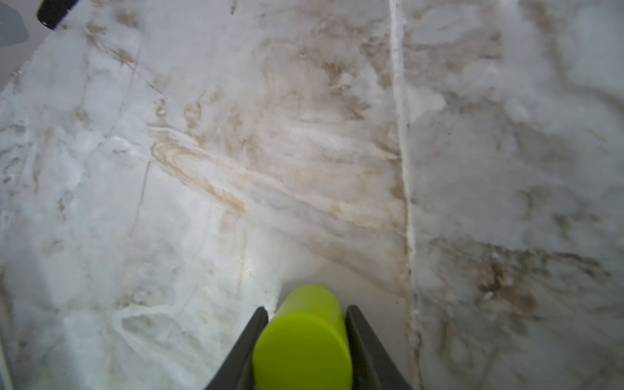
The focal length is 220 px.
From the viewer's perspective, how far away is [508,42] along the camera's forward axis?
10.1 centimetres

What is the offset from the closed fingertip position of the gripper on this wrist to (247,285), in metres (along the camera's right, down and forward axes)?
(-0.030, -0.007, 0.017)

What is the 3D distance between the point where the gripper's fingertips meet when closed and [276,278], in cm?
2.3

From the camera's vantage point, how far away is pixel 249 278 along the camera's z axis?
11.2 cm

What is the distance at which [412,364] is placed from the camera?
91mm

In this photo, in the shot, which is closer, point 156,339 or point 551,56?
point 551,56

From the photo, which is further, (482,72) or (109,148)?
(109,148)

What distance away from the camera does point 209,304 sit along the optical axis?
0.377 ft

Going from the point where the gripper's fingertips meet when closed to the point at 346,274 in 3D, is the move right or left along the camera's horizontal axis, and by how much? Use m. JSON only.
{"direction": "right", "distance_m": 0.019}

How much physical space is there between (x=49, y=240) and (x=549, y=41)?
303 mm

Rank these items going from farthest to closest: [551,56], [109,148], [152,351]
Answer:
[109,148], [152,351], [551,56]

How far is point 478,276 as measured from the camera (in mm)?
90

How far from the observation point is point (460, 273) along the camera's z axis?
92mm

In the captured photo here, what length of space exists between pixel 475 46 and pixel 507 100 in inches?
1.14

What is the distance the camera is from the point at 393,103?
10.9cm

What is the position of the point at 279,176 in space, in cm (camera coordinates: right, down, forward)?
(-1.5, -0.8, 11.7)

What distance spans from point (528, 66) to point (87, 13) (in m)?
0.301

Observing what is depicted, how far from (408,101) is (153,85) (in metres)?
0.161

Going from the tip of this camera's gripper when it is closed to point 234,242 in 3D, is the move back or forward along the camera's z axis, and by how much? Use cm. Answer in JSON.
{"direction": "forward", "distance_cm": 2.3}

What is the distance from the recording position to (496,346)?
85 mm

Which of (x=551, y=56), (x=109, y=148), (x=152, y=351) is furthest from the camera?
(x=109, y=148)

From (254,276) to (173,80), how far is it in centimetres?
13.0

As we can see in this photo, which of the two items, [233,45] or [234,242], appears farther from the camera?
[233,45]

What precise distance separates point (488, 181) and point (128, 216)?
19.5cm

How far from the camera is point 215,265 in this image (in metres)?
0.117

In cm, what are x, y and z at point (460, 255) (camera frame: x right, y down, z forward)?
(6.5, 2.5, 9.3)

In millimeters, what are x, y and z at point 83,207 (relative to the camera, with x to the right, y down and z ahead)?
(-150, 9, 146)
